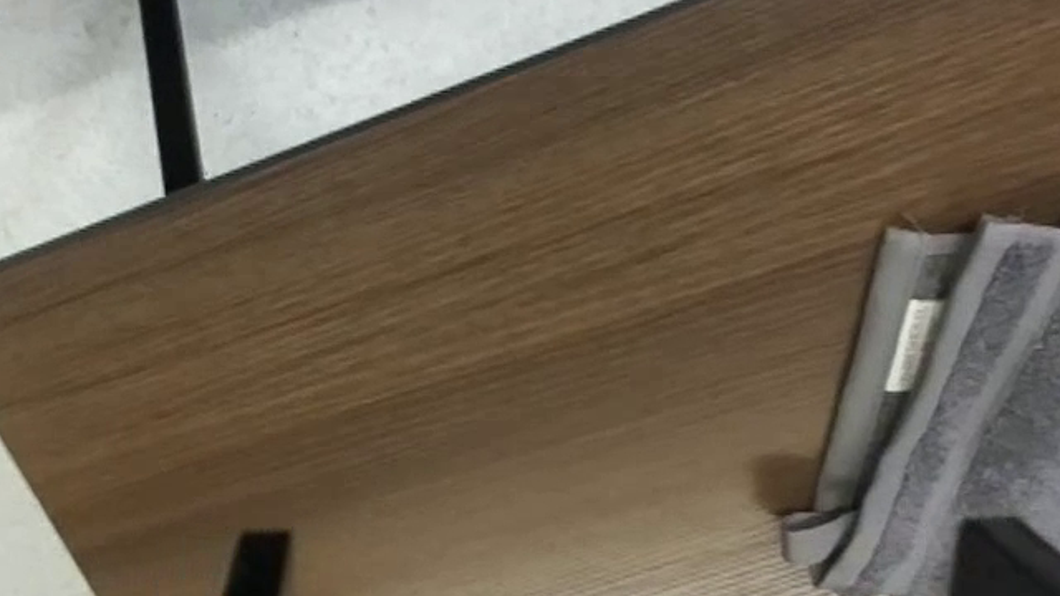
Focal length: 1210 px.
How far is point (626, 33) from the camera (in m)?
0.451
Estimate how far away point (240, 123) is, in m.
1.221
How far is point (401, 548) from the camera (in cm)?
55.5
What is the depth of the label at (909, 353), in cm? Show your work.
True size ≈ 4.0 cm
Edges: (897, 391), (927, 300)
Apparent size = sqrt((927 - 897)^2 + (391 - 300)^2) = 96 px
Depth = focal length * true size / apparent size = 1210 * 4.0 / 96 = 50.4 cm
